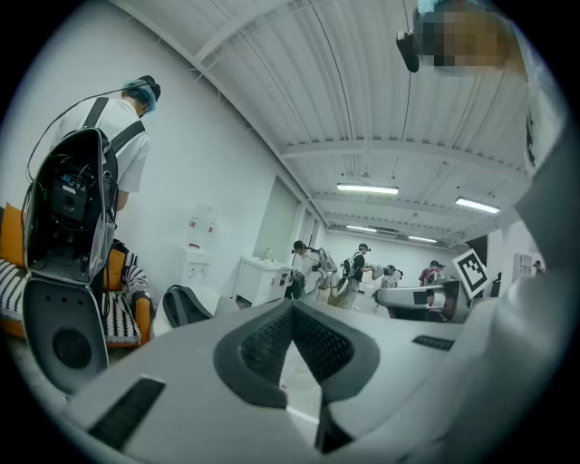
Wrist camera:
viewer distance to the surface at x=344, y=163:
7.8 feet
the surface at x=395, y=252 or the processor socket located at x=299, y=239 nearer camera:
no processor socket in this image
further back: the surface at x=389, y=222 or the backpack located at x=183, y=305:
the surface at x=389, y=222
